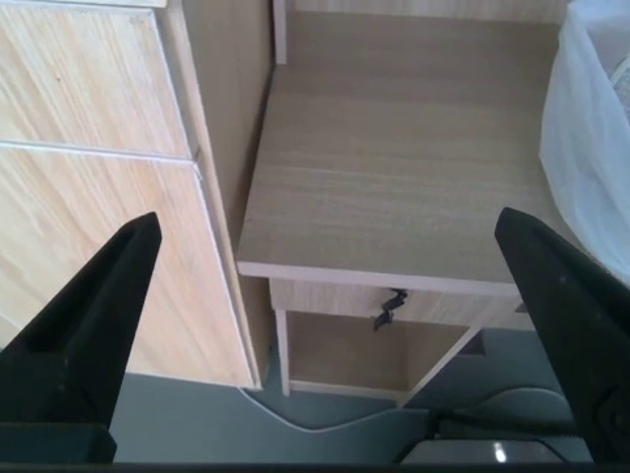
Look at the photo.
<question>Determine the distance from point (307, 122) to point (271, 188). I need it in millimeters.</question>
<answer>About 115 mm.</answer>
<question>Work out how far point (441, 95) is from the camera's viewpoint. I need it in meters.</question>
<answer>Maybe 0.600 m.</answer>
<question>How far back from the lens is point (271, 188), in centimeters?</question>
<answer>48.9 cm, roughly.</answer>
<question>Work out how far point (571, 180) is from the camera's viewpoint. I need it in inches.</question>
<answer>Its depth is about 17.6 in.</answer>
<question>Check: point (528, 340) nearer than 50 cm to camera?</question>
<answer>no</answer>
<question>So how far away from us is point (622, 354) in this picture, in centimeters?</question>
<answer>Depth: 8.5 cm.</answer>
